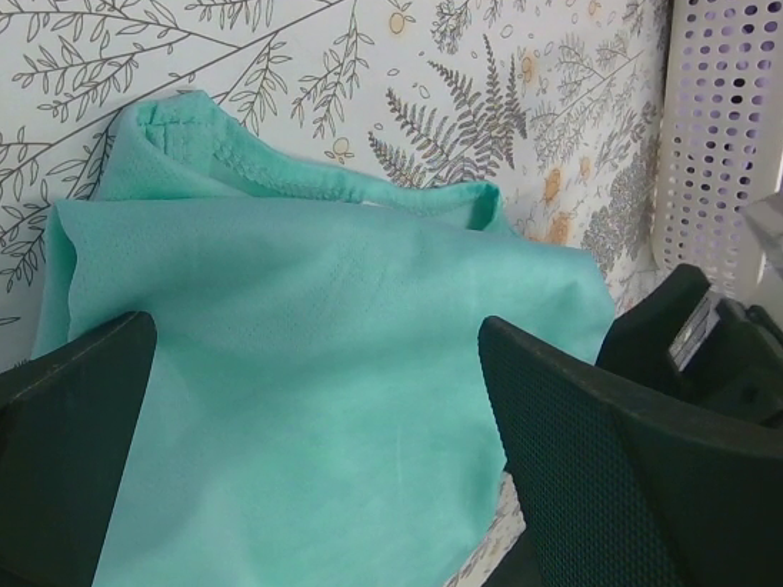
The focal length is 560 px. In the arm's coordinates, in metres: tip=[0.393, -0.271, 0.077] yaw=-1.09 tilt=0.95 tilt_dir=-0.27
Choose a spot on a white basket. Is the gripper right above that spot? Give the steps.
White basket: pixel (723, 123)
Spot straight below the gripper: (264, 307)
Offset right in the picture ≈ 0.394 m
Offset up in the picture ≈ 0.054 m
Picture right, in the arm's axes = (cos(yaw), sin(yaw)) = (cos(-1.09), sin(-1.09)) = (0.462, -0.887)
Picture up, in the arm's axes = (-sin(yaw), cos(yaw)) = (0.887, 0.462)
Move = offset right × picture right + offset up × picture up = 0.394 × (0.462, -0.887) + 0.054 × (0.887, 0.462) = (0.230, -0.325) m
New position = tip + move = (0.393, -0.271) + (0.230, -0.325) = (0.623, -0.596) m
Distance to move = √(0.230² + (-0.325)²) = 0.398 m
Lined up (within 0.02 m)? 0.398 ≥ 0.02, so no
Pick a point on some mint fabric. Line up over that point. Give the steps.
Mint fabric: pixel (317, 453)
Spot straight below the gripper: (264, 307)
Offset right in the picture ≈ 0.030 m
Offset up in the picture ≈ -0.065 m
Picture right, in the arm's axes = (cos(yaw), sin(yaw)) = (cos(-1.09), sin(-1.09)) = (0.462, -0.887)
Picture up, in the arm's axes = (-sin(yaw), cos(yaw)) = (0.887, 0.462)
Move = offset right × picture right + offset up × picture up = 0.030 × (0.462, -0.887) + (-0.065) × (0.887, 0.462) = (-0.044, -0.057) m
New position = tip + move = (0.393, -0.271) + (-0.044, -0.057) = (0.349, -0.328) m
Distance to move = √((-0.044)² + (-0.057)²) = 0.072 m
Already lined up (within 0.02 m)? 0.072 ≥ 0.02, so no
